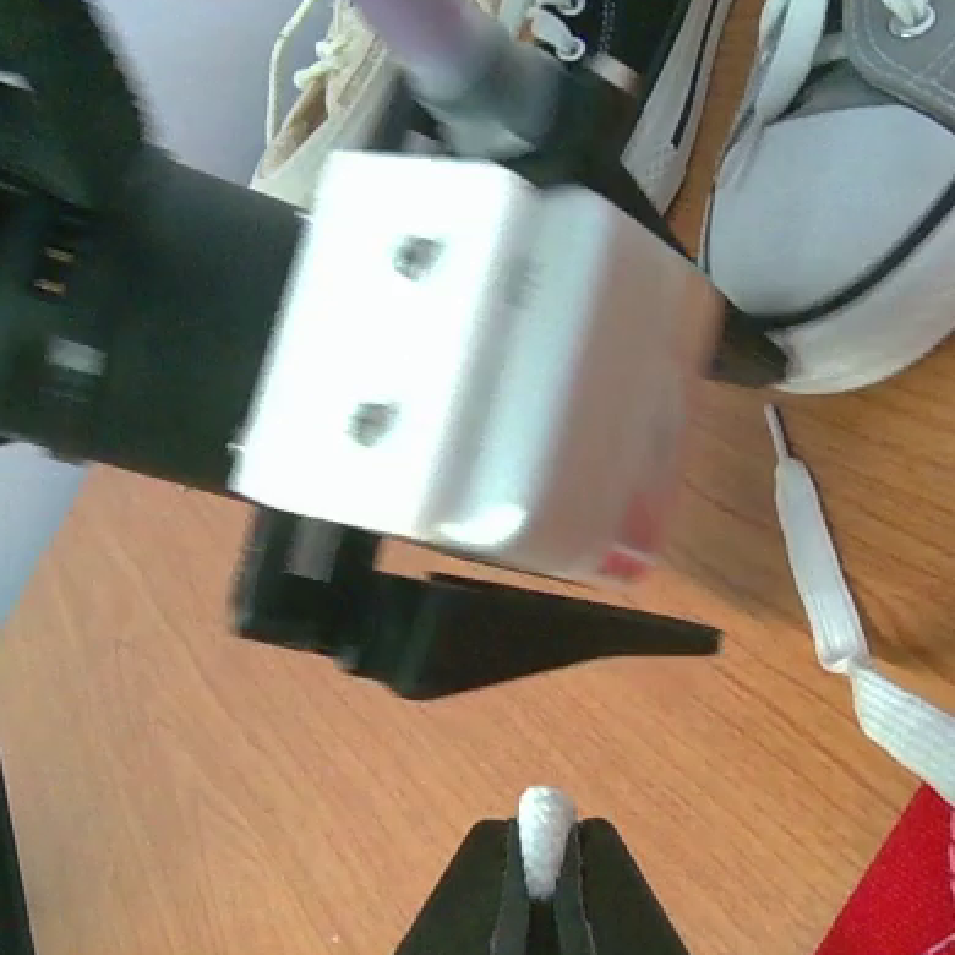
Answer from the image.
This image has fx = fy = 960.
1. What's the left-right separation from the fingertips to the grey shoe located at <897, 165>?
74 mm right
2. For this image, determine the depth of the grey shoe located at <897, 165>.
200 mm
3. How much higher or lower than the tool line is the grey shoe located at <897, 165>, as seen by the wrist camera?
54 mm up
